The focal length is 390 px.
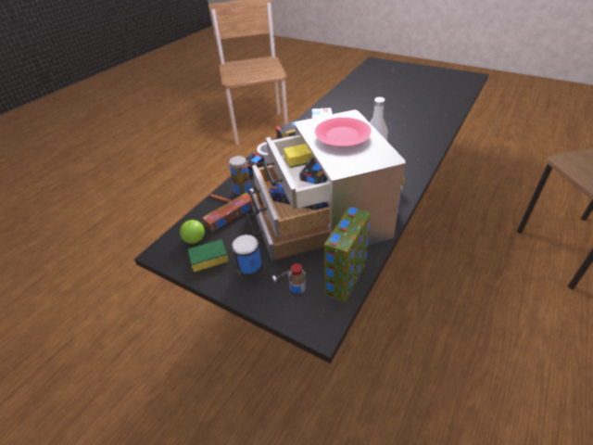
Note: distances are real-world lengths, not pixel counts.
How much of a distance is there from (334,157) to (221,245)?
438mm

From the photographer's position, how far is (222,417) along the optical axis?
144.7cm

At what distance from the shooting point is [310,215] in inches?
43.17

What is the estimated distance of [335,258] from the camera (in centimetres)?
95.6

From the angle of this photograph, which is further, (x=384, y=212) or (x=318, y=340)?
(x=384, y=212)

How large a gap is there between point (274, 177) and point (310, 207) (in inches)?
7.84

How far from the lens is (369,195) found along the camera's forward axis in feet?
3.530

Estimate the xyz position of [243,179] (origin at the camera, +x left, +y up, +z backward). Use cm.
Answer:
(18.9, 15.3, -137.8)

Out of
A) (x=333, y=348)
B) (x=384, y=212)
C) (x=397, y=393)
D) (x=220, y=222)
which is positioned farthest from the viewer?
(x=397, y=393)

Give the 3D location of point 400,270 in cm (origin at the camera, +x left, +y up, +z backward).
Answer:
(-51.4, -23.6, -191.8)

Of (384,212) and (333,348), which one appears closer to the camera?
(333,348)

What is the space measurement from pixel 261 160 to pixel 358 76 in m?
0.983

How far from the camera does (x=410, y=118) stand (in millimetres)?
1794

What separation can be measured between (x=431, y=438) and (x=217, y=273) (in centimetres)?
94.7

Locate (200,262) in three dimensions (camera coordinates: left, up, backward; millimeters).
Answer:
(286, -120, -1157)

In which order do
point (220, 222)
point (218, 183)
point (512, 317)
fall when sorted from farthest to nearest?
point (218, 183), point (512, 317), point (220, 222)

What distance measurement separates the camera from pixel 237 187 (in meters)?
1.401

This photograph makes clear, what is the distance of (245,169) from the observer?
1361 mm

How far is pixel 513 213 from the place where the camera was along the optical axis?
2171 mm

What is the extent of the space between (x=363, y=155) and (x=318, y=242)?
0.292 meters

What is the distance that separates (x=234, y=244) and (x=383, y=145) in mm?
507

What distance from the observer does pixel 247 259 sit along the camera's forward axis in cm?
108.6

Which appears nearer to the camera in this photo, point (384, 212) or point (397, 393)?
point (384, 212)
